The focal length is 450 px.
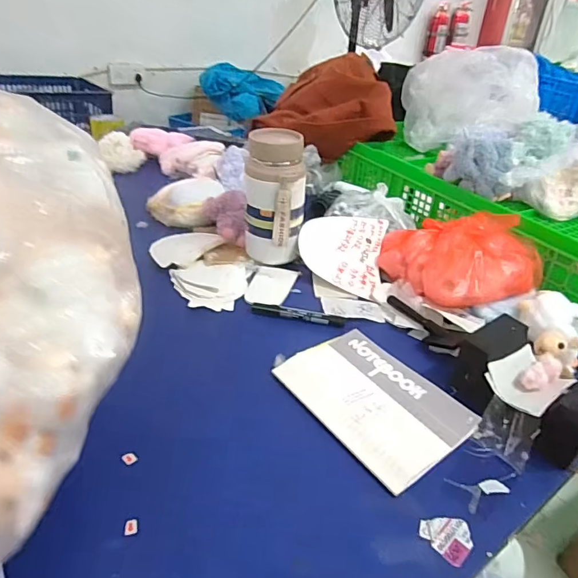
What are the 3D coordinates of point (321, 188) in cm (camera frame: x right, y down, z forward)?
(7.5, -22.9, 102.2)

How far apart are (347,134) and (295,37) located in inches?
71.32

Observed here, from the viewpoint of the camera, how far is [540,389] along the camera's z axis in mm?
484

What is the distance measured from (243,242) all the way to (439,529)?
530 mm

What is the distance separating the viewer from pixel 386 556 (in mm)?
377

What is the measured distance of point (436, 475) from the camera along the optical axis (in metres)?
0.440

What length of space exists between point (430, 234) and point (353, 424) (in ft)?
1.171

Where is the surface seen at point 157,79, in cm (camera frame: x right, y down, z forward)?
(-63.5, -101.6, 222.1)

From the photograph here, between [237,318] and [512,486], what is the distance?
387mm

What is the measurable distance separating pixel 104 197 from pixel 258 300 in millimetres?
264

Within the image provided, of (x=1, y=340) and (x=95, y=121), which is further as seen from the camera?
(x=95, y=121)

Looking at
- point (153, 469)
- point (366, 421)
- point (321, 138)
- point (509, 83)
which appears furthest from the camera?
point (321, 138)

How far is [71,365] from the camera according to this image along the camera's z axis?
0.338 m

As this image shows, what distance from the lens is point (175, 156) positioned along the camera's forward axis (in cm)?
106.9

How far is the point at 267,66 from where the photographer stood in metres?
2.612

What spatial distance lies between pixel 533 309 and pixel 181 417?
0.473 meters

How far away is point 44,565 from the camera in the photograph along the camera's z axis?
1.190 feet

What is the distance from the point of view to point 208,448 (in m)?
0.457

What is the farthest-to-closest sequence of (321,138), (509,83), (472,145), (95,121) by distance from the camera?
(95,121), (321,138), (509,83), (472,145)

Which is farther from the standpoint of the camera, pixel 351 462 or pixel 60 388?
pixel 351 462

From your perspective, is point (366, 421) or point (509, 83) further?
point (509, 83)

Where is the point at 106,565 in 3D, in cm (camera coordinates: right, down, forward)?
(-14.5, 22.1, 36.8)

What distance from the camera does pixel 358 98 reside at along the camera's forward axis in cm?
104.4
